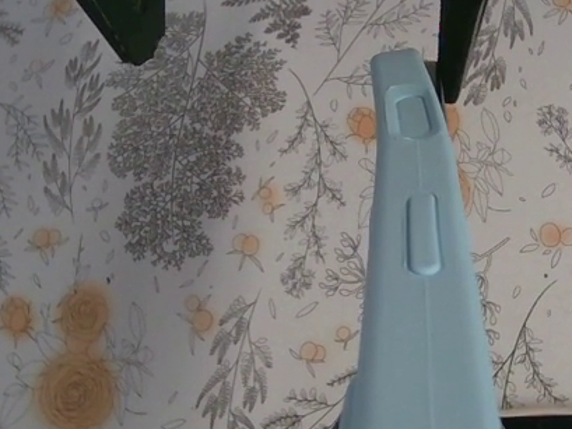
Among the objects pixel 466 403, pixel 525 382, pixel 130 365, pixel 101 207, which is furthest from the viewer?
pixel 101 207

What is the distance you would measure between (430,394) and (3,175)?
37.5 centimetres

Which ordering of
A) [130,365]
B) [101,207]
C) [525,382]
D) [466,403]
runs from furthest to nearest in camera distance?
[101,207], [130,365], [525,382], [466,403]

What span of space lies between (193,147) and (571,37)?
0.223m

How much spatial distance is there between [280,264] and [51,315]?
13.1cm

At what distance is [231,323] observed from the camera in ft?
1.098

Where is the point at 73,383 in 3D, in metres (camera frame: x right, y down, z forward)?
(-0.111, 0.091, 0.350)

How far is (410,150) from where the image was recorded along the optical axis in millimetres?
93

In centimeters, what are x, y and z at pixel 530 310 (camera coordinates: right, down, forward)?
(12.6, 5.0, 29.5)

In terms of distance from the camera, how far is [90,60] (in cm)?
39.1

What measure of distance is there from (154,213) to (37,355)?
9.9 cm

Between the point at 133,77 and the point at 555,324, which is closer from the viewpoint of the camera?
the point at 555,324

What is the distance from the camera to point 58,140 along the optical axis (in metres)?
0.385

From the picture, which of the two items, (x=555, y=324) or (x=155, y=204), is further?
(x=155, y=204)

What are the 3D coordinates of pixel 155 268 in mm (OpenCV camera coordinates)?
(-69, 30, 352)

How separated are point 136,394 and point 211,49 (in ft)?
0.652

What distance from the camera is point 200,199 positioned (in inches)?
13.94

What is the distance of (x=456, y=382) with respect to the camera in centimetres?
6.0

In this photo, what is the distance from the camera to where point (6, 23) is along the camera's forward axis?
0.411m

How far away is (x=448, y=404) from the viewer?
0.059 metres

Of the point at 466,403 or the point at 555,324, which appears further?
the point at 555,324

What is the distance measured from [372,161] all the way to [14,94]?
0.221 metres

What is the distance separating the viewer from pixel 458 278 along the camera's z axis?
71mm
